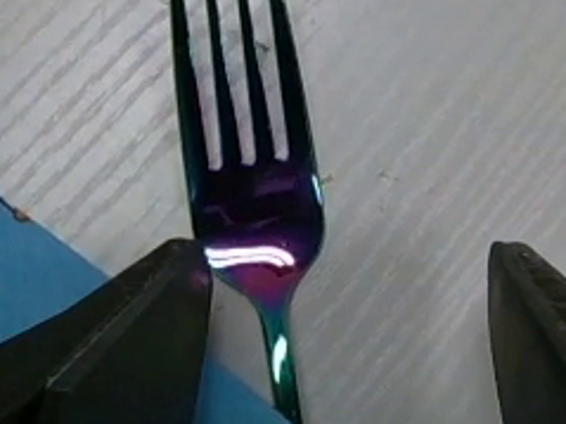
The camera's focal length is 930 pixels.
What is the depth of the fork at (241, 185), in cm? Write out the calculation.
Real size ≈ 2.3 cm
Edge pixels: (187, 194), (316, 174)
Size in the image = √((316 - 187)² + (194 - 174)²) = 131 px
Depth = focal length × real size / size in the image = 930 × 2.3 / 131 = 16.3 cm
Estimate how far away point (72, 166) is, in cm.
16.3
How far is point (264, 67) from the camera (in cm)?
17.0
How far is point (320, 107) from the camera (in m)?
0.171
